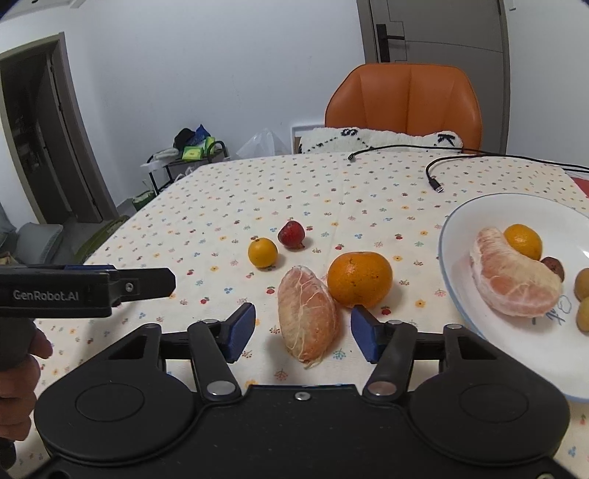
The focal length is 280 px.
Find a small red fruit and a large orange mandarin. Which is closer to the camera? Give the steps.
Small red fruit: at (291, 234), depth ≈ 24.2 cm
Large orange mandarin: at (360, 279), depth ≈ 16.4 cm
Compare the depths: 16.4 < 24.2
Closer: large orange mandarin
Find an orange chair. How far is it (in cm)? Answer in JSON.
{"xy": [403, 100], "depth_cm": 70.7}
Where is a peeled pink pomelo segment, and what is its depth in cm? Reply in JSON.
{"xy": [307, 318], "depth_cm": 16.5}
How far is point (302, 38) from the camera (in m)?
1.278
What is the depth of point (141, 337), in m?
0.076
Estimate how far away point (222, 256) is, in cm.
26.0
